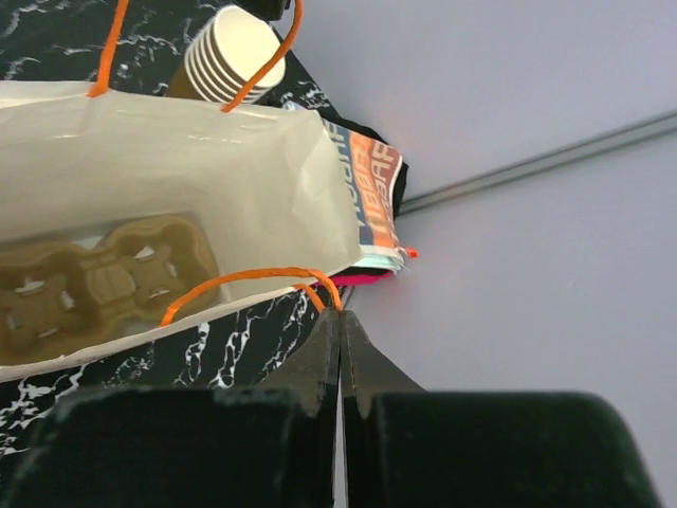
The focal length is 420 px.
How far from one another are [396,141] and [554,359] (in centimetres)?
48.0

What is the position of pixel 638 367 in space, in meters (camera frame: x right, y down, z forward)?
(0.291, 0.107, 0.403)

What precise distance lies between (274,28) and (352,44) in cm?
14.1

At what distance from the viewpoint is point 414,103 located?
2.312 ft

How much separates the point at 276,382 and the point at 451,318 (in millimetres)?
539

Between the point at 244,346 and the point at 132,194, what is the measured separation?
0.269 meters

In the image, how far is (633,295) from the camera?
17.85 inches

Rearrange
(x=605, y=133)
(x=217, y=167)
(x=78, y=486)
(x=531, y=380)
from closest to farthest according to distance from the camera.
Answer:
(x=78, y=486) → (x=217, y=167) → (x=531, y=380) → (x=605, y=133)

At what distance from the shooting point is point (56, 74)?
43.7 cm

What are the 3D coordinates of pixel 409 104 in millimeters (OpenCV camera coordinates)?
(115, -264, 709)

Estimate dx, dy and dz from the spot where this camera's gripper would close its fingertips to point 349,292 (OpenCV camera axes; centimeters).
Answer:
(1.4, 4.2, 59.8)

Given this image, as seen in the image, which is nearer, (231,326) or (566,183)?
(231,326)

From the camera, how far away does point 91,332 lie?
367 millimetres

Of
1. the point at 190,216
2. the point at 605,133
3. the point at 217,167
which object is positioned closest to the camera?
the point at 217,167

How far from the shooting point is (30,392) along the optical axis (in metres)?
0.375

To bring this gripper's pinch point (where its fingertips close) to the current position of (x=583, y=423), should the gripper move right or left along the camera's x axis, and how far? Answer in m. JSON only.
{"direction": "right", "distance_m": 0.021}

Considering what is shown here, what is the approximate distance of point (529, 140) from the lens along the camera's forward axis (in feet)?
2.212

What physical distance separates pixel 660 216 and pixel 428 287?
1.028ft

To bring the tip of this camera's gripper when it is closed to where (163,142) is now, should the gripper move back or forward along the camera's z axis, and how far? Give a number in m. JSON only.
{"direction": "forward", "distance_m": 0.128}

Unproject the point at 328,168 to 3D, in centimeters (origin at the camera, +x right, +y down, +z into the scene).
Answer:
(-1.1, -6.7, 31.1)

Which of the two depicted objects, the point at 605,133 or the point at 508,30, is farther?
the point at 605,133

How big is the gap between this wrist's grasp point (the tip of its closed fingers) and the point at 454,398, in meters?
0.116

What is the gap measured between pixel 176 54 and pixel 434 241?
1.609ft

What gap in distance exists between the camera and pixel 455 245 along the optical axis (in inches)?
27.19

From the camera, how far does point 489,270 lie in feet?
1.997

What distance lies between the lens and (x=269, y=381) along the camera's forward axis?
0.084 metres

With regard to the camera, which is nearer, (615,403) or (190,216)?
(615,403)
